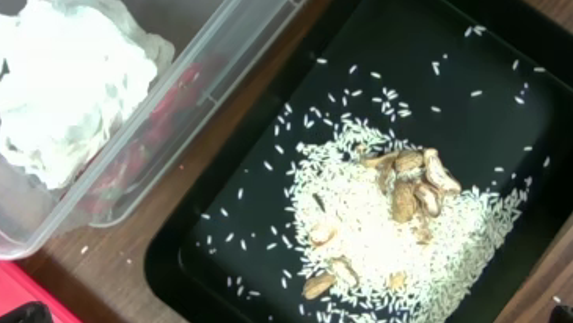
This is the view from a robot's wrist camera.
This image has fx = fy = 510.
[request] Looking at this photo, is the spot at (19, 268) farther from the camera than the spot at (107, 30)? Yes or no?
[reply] Yes.
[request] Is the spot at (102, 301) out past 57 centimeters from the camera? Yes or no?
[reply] No.
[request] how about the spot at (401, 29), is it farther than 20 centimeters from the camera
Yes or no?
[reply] Yes.
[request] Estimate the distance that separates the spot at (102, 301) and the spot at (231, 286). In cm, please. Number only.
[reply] 8.9
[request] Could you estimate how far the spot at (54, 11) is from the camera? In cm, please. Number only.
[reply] 30.8
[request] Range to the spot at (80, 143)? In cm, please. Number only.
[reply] 32.2
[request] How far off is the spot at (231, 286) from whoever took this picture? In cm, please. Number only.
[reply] 33.8
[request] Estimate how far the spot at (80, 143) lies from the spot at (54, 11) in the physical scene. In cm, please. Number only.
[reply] 8.2
